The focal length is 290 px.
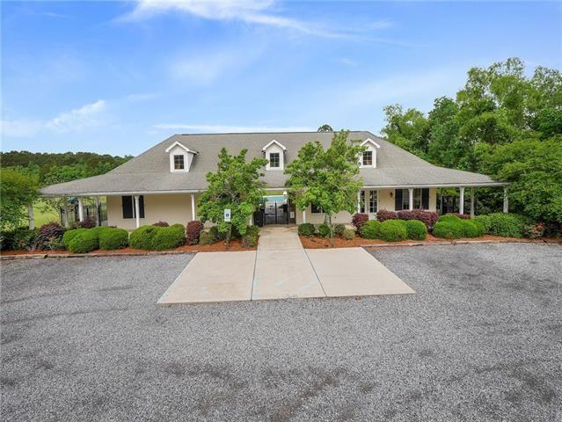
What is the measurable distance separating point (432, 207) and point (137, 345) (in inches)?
768

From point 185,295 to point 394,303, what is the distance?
225 inches

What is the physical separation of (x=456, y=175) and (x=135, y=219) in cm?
2097

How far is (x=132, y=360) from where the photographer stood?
5258 mm

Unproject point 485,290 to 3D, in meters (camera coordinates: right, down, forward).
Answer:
(5.88, 2.29, 8.32)

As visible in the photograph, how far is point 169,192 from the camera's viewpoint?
16.1 meters

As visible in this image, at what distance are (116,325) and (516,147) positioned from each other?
73.9 ft

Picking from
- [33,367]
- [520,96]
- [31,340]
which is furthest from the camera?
[520,96]

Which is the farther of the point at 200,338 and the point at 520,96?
the point at 520,96

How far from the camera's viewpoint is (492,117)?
83.4ft

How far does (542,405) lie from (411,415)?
1.90 m

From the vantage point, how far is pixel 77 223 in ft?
55.8

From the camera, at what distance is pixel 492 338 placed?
5.79m

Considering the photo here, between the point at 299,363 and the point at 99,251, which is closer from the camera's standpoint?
the point at 299,363

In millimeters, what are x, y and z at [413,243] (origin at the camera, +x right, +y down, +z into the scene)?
(6396, 1588, 13914)

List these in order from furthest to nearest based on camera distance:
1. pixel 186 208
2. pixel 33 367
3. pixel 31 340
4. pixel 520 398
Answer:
pixel 186 208
pixel 31 340
pixel 33 367
pixel 520 398

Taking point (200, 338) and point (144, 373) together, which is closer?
point (144, 373)

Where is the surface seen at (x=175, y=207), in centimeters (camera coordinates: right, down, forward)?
(-678, -25, 1856)

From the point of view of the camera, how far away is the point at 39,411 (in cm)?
413

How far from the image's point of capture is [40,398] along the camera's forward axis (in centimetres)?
438

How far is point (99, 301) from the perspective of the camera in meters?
7.99

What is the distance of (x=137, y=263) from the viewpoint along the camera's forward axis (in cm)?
1173

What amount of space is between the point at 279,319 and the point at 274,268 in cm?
383
